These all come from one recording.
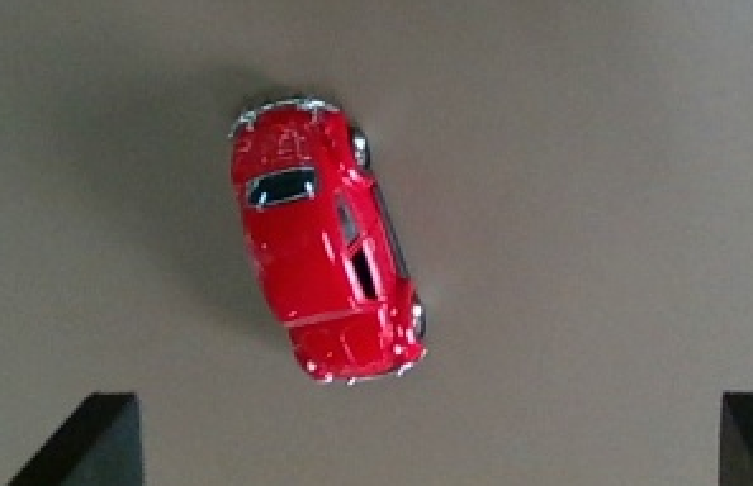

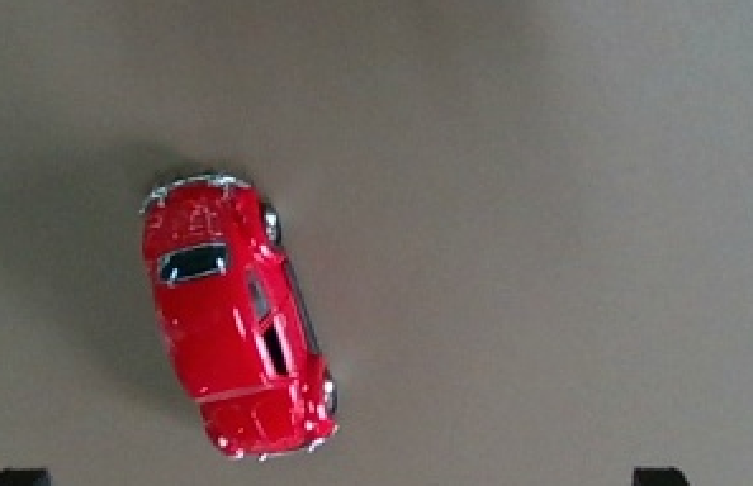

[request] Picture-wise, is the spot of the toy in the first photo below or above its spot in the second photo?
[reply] Above
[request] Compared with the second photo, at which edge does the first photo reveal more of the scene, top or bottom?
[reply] Bottom
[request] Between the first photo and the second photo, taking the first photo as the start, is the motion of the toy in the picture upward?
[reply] No
